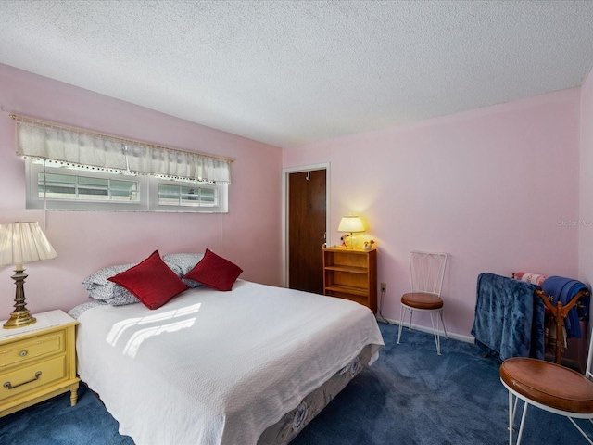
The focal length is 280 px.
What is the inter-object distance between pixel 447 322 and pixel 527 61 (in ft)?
8.40

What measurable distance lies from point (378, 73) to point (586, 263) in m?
2.27

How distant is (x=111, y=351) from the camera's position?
1.71m

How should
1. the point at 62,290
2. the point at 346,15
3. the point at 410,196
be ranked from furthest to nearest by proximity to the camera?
the point at 410,196, the point at 62,290, the point at 346,15

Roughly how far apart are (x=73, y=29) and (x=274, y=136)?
2480 mm

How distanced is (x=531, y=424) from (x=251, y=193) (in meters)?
3.59

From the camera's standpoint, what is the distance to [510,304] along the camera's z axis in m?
2.22

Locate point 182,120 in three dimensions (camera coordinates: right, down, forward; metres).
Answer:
(-1.31, -1.18, 3.24)

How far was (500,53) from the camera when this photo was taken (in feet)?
6.38

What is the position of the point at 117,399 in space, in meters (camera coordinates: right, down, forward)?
(-1.02, 1.01, 1.60)

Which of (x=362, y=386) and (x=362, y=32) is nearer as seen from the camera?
(x=362, y=32)

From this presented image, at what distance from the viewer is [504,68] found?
7.03 ft

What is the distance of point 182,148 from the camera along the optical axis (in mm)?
3232

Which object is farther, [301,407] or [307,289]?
[307,289]

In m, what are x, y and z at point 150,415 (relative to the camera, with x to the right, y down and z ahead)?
(-0.69, 0.91, 1.32)

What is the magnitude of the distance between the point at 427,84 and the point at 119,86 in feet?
8.75

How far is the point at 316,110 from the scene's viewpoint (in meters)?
2.99

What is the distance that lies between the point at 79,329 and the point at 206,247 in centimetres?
157

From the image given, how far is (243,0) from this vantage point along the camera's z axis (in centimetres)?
147

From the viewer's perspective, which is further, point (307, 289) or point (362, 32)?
point (307, 289)

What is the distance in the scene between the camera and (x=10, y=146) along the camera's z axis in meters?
2.12

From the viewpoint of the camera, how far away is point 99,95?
8.43 feet

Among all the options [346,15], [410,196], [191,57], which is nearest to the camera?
[346,15]
